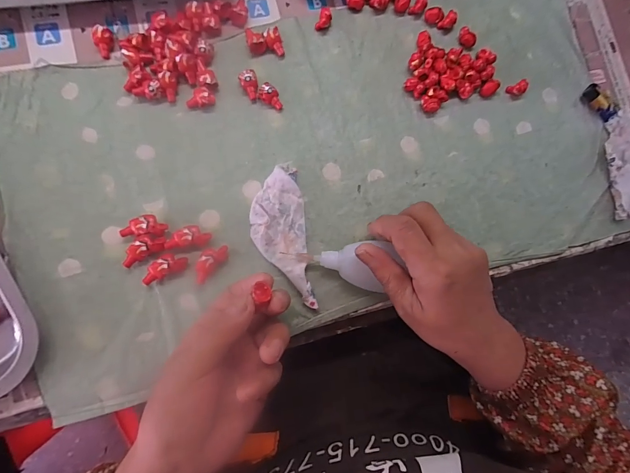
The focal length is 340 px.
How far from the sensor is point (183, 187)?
1.046 ft

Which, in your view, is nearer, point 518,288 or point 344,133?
point 344,133

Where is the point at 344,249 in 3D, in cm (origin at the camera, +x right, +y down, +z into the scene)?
(2.7, 1.2, 30.3)

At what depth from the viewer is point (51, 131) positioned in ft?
1.024

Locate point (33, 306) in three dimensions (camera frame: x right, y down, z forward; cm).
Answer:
(-23.4, 5.9, 29.9)

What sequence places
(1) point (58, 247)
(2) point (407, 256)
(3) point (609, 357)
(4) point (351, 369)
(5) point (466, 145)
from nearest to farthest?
1. (2) point (407, 256)
2. (1) point (58, 247)
3. (5) point (466, 145)
4. (4) point (351, 369)
5. (3) point (609, 357)

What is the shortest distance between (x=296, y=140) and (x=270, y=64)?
0.080 meters

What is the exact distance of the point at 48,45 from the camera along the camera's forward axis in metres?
0.320

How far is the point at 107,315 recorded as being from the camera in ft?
0.985

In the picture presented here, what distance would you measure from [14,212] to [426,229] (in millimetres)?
346

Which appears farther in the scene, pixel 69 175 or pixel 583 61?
pixel 583 61

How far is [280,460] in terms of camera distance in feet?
1.003

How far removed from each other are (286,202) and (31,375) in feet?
0.825

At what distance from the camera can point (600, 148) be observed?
34.1cm

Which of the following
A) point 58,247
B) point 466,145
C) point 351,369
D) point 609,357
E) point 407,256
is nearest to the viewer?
point 407,256

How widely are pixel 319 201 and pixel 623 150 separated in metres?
0.318

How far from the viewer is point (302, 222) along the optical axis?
1.039 ft

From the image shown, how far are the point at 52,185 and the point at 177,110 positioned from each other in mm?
125

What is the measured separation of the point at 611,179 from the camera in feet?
1.101

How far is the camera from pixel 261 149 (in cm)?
32.6

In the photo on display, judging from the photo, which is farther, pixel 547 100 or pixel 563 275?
pixel 563 275

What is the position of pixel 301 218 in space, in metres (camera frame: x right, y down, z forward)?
(-0.012, -0.017, 0.317)

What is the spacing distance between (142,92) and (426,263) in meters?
0.287
